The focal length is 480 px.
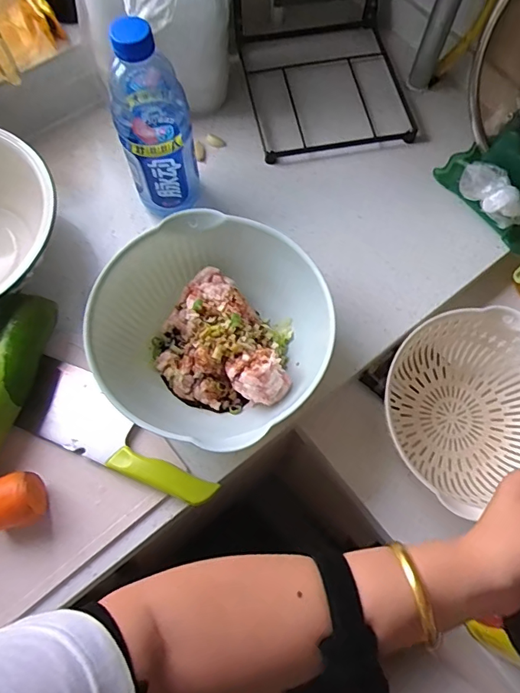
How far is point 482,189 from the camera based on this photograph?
2.026 feet

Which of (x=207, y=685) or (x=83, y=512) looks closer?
(x=207, y=685)

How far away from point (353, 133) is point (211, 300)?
37.3cm

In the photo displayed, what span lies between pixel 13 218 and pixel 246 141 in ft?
1.192

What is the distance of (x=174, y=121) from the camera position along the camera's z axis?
1.712 feet

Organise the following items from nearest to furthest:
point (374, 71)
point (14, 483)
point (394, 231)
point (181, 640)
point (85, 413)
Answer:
1. point (181, 640)
2. point (14, 483)
3. point (85, 413)
4. point (394, 231)
5. point (374, 71)

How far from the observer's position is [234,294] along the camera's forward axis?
1.833 feet

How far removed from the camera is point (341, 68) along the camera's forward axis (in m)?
0.755

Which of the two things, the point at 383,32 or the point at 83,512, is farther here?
the point at 383,32

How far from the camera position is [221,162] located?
701mm

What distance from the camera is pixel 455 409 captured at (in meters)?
0.614

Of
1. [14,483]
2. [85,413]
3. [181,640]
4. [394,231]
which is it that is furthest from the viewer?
[394,231]

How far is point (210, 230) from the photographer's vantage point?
54.8 centimetres

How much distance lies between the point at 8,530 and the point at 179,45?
0.561 meters

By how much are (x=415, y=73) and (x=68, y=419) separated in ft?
2.322

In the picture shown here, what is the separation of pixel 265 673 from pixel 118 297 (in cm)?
38.5

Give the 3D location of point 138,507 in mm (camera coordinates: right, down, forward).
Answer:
(-133, 176, 520)

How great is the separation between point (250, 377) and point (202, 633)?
0.270m

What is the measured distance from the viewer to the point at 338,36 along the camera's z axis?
809mm

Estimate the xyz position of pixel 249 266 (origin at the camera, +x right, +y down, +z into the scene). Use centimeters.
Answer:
(-1.3, -9.5, 56.7)

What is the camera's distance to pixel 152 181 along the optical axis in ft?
1.944

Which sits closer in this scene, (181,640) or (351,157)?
(181,640)

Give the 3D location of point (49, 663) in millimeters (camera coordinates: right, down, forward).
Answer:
(-100, 152, 227)
